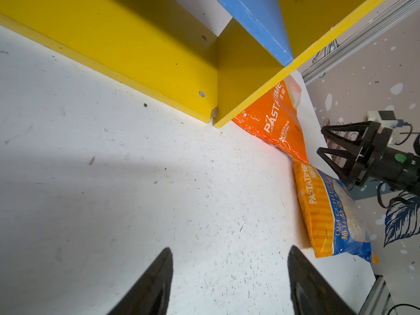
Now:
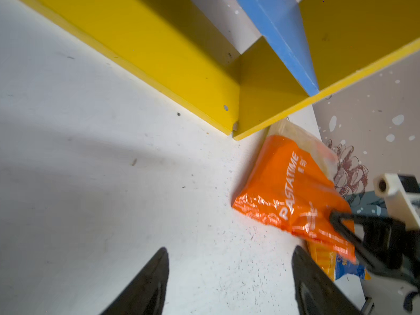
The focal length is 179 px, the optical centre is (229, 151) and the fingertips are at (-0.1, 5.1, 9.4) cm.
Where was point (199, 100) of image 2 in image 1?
[169, 88]
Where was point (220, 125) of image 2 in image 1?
[196, 113]
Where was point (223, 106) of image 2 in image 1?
[198, 93]
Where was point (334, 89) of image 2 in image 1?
[310, 53]
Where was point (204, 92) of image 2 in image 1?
[174, 79]
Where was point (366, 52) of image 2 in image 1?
[341, 5]
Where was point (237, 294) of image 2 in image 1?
[226, 289]
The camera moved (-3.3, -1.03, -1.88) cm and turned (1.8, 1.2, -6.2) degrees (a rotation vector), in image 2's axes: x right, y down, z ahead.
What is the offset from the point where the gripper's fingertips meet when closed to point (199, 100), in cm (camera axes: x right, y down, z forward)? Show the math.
In image 1: (169, 88)
Lens distortion: small
Corrected for the turn = (169, 88) rotated by (-1.8, -1.2, 6.2) degrees = (172, 88)
Parallax in x = 172 − 199 = -27 px
Pixels from centre = 172 − 229 = -57 px
Depth = (focal length × move right − pixels from centre × move ahead) / parallax = (179 × (-3.3) − (-57) × (-1.88)) / (-27) = (-590.7 − 107.16) / (-27) = -697.86 / (-27) = 25.8 cm
Right of the camera ≈ -4.3 cm
Down from the camera ≈ -6.9 cm
Offset = (right, down, depth) − fingertips = (-4.3, -6.9, 25.8) − (-0.1, 5.1, 9.4) = (-4.2, -12.0, 16.4) cm
If I closed now, would that point be between the fingertips? no
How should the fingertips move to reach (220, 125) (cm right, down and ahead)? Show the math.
In image 1: (196, 113)
Lens distortion: small
Corrected for the turn = (196, 113) rotated by (-1.8, -1.2, 6.2) degrees = (196, 115)
Parallax in x = 196 − 220 = -24 px
Pixels from centre = 196 − 229 = -33 px
Depth = (focal length × move right − pixels from centre × move ahead) / parallax = (179 × (-3.3) − (-33) × (-1.88)) / (-24) = (-590.7 − 62.04) / (-24) = -652.74 / (-24) = 27.2 cm
Right of the camera ≈ -1.4 cm
Down from the camera ≈ -3.7 cm
Offset = (right, down, depth) − fingertips = (-1.4, -3.7, 27.2) − (-0.1, 5.1, 9.4) = (-1.3, -8.8, 17.8) cm
If I closed now, would that point be between the fingertips? no
